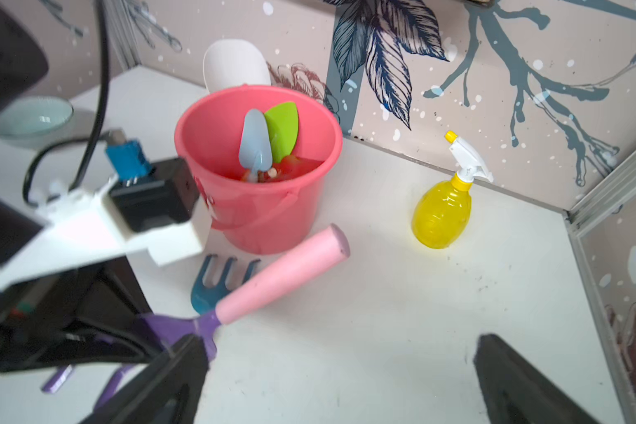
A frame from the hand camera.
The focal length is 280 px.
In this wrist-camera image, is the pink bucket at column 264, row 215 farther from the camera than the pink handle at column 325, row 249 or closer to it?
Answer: farther
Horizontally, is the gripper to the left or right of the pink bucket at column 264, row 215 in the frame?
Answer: right
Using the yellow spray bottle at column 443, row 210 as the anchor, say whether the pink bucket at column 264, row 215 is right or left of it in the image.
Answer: left
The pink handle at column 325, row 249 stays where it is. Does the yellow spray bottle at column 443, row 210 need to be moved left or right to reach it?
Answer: left
